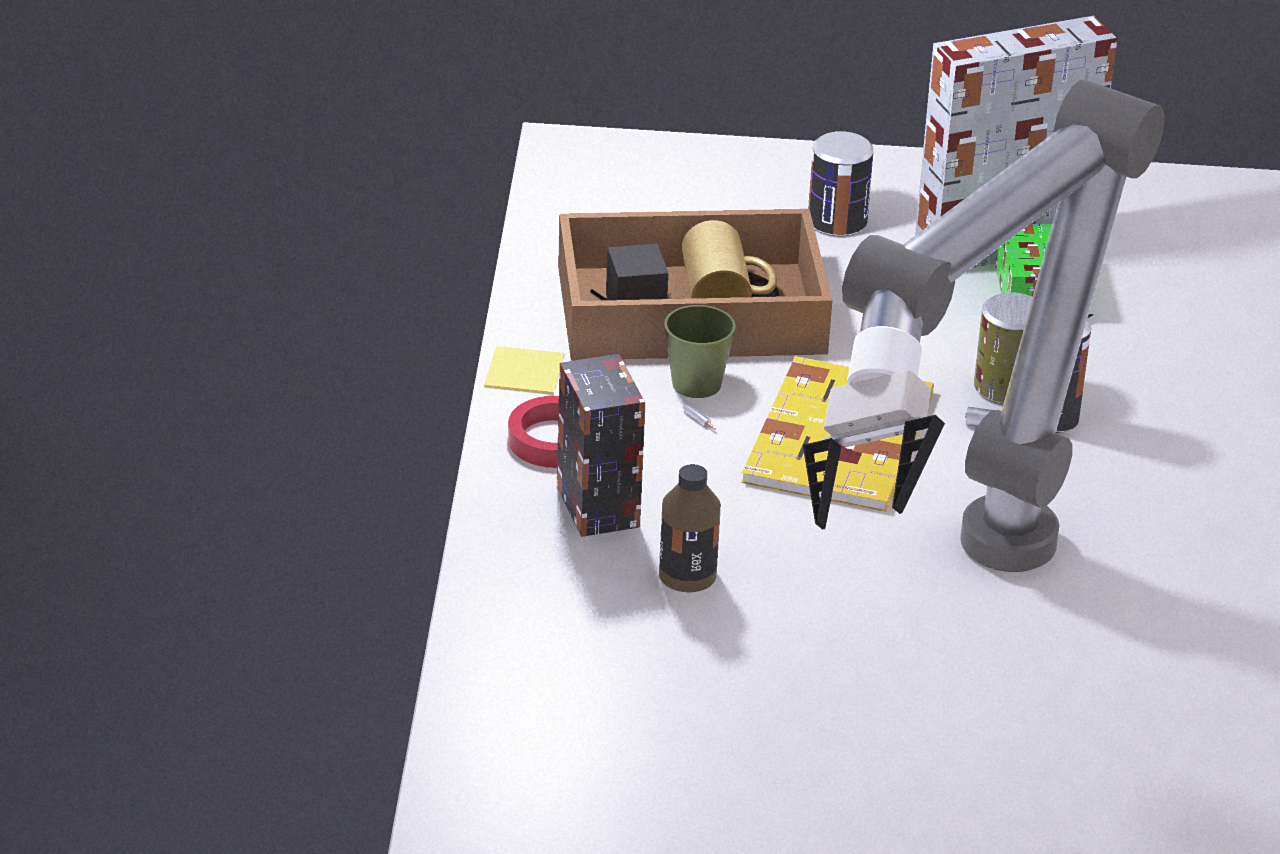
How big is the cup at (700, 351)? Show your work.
Physical size ≈ 10.7 cm
Edges: (700, 305), (700, 397)
Size in pixels = 397 - 305 = 92 px
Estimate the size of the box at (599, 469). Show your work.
Physical size ≈ 19.2 cm
Edges: (598, 533), (603, 356)
Size in pixels = sqrt((603 - 598)^2 + (533 - 356)^2) = 177 px
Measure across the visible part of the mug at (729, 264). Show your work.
Physical size ≈ 9.0 cm
Edges: (723, 222), (734, 297)
Size in pixels = sqrt((734 - 723)^2 + (297 - 222)^2) = 76 px
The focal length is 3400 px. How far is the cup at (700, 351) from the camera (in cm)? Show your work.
Depth = focal length * physical size / size in pixels = 3400 * 10.7 / 92 = 395.4 cm
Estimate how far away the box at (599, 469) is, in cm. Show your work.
Depth = focal length * physical size / size in pixels = 3400 * 19.2 / 177 = 368.8 cm
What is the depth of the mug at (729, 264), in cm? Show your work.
Depth = focal length * physical size / size in pixels = 3400 * 9.0 / 76 = 402.6 cm
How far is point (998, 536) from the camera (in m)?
3.612
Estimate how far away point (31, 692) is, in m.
4.609
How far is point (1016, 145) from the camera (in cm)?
402.5
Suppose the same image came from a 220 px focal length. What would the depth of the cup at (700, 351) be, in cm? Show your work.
Depth = focal length * physical size / size in pixels = 220 * 10.7 / 92 = 25.6 cm
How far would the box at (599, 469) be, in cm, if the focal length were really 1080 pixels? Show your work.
Depth = focal length * physical size / size in pixels = 1080 * 19.2 / 177 = 117.2 cm
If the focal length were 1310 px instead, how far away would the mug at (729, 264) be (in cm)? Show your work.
Depth = focal length * physical size / size in pixels = 1310 * 9.0 / 76 = 155.1 cm
